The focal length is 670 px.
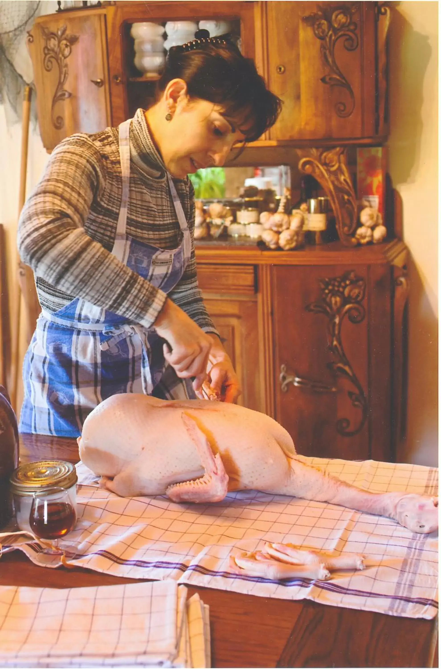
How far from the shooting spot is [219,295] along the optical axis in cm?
230

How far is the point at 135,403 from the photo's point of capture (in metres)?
1.16

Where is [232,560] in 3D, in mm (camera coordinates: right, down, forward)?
(16, 303, 902)

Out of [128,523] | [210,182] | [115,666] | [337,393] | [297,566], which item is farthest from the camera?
[210,182]

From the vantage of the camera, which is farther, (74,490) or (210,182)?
(210,182)

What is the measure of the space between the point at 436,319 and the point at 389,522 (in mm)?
1414

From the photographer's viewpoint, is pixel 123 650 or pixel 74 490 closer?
pixel 123 650

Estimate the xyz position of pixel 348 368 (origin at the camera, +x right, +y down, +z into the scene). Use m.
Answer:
(0.42, 0.11, 2.19)

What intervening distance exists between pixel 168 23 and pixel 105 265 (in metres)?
1.54

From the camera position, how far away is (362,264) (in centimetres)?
211

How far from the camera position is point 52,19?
232 centimetres

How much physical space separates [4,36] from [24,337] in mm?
1230

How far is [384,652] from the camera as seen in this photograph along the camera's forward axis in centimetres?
74

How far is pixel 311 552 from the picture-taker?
2.93ft

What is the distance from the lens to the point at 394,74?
2264 mm

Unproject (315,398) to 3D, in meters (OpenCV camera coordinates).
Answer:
(0.32, 0.21, 2.23)

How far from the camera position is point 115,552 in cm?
94

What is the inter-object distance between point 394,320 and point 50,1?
5.89 ft

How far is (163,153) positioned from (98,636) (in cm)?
89

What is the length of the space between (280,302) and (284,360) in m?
0.19

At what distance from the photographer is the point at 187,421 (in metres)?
1.10

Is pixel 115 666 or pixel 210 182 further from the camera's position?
pixel 210 182

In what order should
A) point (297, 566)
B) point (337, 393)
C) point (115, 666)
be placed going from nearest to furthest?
point (115, 666)
point (297, 566)
point (337, 393)
